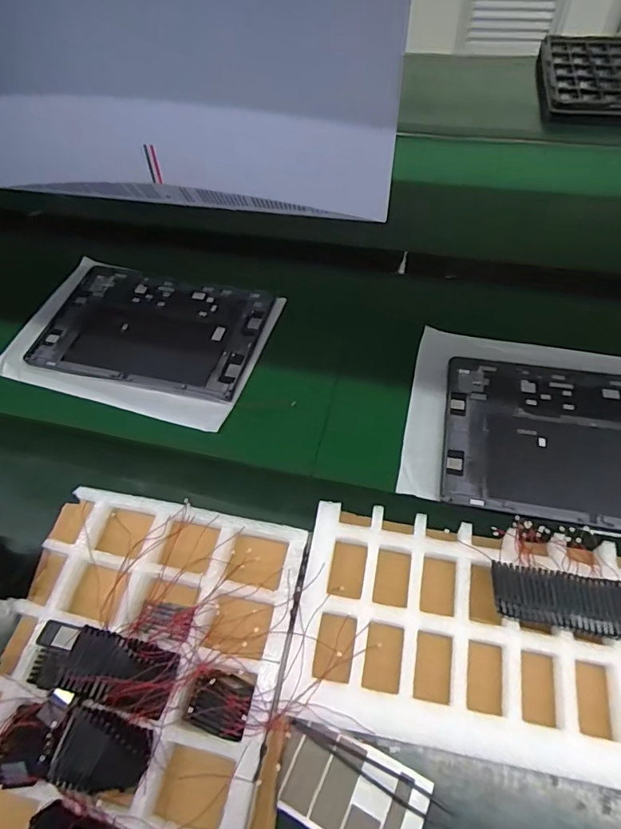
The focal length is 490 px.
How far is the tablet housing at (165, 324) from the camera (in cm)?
58.1
